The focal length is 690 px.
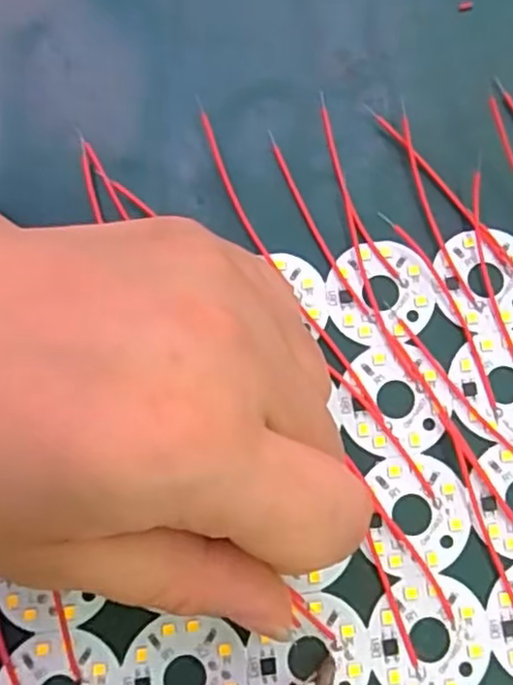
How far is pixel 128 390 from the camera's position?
131 mm

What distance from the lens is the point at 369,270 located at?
196 millimetres

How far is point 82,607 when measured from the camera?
18.9 centimetres

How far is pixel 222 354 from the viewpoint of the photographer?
13.7 centimetres

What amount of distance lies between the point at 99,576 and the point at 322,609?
0.060 meters

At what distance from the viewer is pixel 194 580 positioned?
157mm

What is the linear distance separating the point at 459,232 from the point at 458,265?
0.034 feet

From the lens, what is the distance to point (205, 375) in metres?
0.133

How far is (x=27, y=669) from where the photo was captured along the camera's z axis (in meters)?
0.187

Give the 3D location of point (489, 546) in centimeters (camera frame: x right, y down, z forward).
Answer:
(6.2, 5.4, 17.6)

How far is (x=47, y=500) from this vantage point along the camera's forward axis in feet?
0.438

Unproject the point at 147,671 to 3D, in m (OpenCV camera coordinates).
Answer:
(-0.025, 0.081, 0.183)

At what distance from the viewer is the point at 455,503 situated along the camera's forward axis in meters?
0.179

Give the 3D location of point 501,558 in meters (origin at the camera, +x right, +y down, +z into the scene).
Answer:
(0.065, 0.057, 0.175)

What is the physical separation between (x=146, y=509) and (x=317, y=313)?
82mm

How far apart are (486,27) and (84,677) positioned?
217mm

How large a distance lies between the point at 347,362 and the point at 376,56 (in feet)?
0.323
